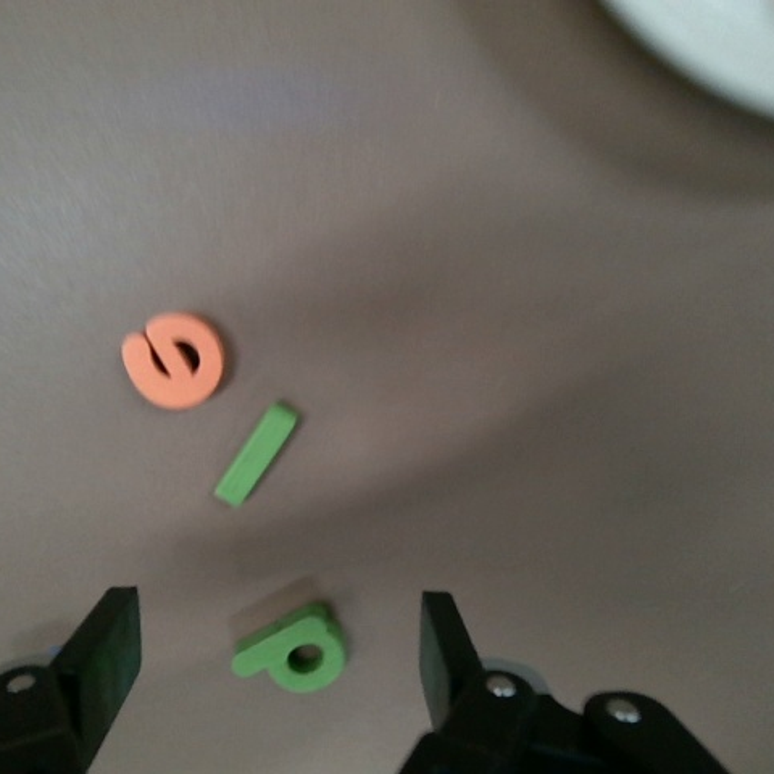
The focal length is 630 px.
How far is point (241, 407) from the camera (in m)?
0.181
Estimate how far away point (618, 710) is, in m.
0.101
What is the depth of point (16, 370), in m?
0.177
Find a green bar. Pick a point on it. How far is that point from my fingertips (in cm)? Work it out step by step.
Where the fingertips would meet: at (283, 616), depth ~ 16.4 cm
Green bar: at (276, 426), depth ~ 17.6 cm
Forward = object depth - fingertip depth = 17.6 - 16.4 = 1.2 cm
Right of the fingertips ~ -0.3 cm
Down from the fingertips ~ -4.9 cm
Distance = sqrt(forward**2 + right**2 + down**2) = sqrt(1.2**2 + (-0.3)**2 + (-4.9)**2) = 5.1 cm
